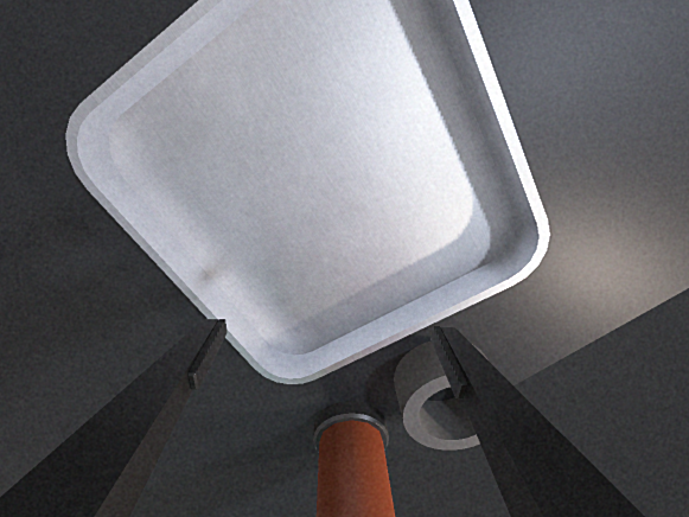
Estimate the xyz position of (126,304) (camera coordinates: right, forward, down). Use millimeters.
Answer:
(-223, 297, 46)

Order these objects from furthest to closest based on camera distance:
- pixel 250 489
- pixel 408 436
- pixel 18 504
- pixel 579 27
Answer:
pixel 250 489
pixel 408 436
pixel 579 27
pixel 18 504

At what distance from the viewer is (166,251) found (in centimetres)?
24.8

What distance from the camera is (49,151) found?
0.235 metres

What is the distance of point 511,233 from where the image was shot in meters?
0.280

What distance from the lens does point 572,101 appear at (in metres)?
0.240

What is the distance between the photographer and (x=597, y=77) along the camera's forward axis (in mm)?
234

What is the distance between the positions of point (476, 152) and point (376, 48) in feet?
0.366

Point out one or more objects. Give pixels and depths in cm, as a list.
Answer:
- tray (317,161): 24.6 cm

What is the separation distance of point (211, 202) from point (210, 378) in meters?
0.208

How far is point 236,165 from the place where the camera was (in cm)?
24.4

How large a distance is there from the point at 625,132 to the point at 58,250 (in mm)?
503

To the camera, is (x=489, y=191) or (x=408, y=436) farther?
(x=408, y=436)

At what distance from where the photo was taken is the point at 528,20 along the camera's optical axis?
8.53 inches

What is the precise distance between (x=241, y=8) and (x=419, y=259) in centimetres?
23.6

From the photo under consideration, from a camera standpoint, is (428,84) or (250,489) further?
(250,489)

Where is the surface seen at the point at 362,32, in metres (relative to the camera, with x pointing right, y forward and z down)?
(0.012, 0.211, -0.161)

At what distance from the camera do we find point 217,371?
33.7cm
